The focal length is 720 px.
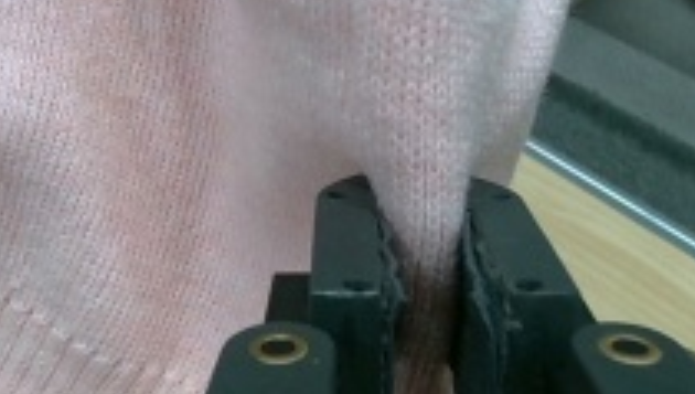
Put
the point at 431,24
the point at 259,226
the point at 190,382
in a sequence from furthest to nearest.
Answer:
the point at 190,382, the point at 259,226, the point at 431,24

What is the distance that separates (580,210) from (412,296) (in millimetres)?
375

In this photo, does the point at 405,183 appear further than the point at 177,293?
No

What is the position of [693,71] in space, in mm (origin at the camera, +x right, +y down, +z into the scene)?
(730, -266, 1505)

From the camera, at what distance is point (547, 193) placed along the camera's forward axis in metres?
0.454

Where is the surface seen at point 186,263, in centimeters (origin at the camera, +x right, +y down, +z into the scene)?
(-3.6, 1.5, 16.2)

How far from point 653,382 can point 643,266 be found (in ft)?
1.275

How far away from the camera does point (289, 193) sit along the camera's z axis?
129 millimetres

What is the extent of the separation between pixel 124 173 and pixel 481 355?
0.327 ft

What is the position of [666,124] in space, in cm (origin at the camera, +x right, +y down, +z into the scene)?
(62.3, -14.2, 139.4)

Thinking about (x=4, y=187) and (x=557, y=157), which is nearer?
(x=4, y=187)

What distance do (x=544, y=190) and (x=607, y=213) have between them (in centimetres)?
4.1

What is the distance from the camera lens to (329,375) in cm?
6.5

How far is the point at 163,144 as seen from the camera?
155 millimetres

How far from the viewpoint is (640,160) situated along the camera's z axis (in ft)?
4.339

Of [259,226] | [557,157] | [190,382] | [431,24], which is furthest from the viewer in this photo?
[557,157]

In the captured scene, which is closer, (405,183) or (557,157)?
(405,183)

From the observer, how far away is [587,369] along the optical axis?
6.7 centimetres

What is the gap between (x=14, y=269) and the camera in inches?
6.36

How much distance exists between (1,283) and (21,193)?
0.96 inches

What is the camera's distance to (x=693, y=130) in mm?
1385

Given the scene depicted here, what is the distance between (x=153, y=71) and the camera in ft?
0.490
